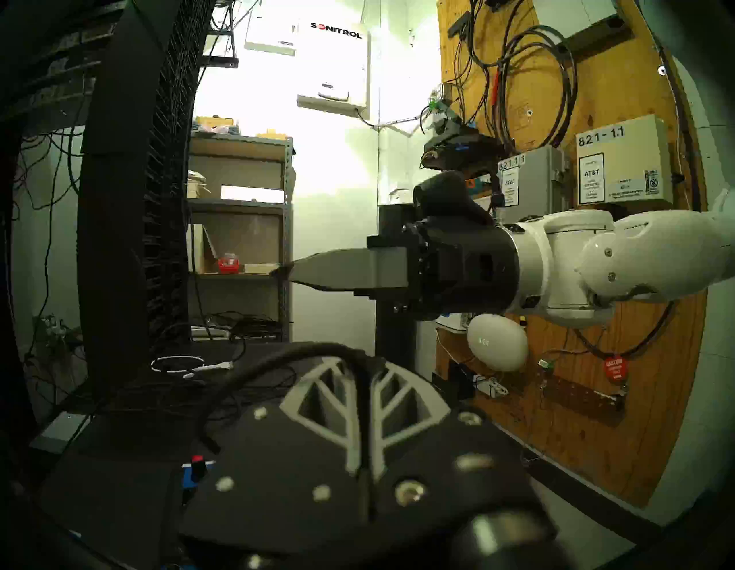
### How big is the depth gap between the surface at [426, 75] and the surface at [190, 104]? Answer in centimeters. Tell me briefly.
It's 103.8 centimeters deeper.

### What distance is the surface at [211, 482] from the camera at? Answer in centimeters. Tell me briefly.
5.4 centimeters or so.

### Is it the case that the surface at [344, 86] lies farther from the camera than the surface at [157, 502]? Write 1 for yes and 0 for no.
1

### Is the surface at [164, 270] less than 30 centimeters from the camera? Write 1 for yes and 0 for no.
0

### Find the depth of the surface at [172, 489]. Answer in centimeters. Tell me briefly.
17.2 centimeters, roughly.

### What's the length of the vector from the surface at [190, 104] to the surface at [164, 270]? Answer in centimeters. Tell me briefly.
Estimated: 48.0 centimeters.

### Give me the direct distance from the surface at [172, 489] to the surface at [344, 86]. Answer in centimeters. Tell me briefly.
My estimate is 218.0 centimeters.

